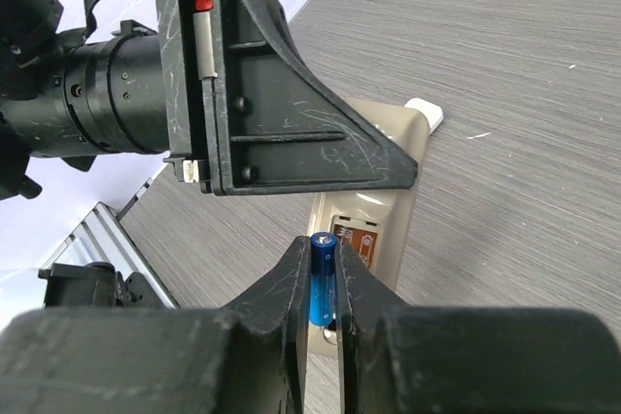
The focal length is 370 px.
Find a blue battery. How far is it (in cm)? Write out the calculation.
Position in the image: (322, 239)
Opposite edges: (322, 325), (323, 232)
Apparent size = √((323 − 322)² + (325 − 232)²) = 93 px
Physical size ≈ 3.8 cm
Distance from the camera = focal length × physical size / apparent size = 370 × 3.8 / 93 = 15.1 cm
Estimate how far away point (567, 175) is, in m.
0.352
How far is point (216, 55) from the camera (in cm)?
15.1
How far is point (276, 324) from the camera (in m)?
0.065
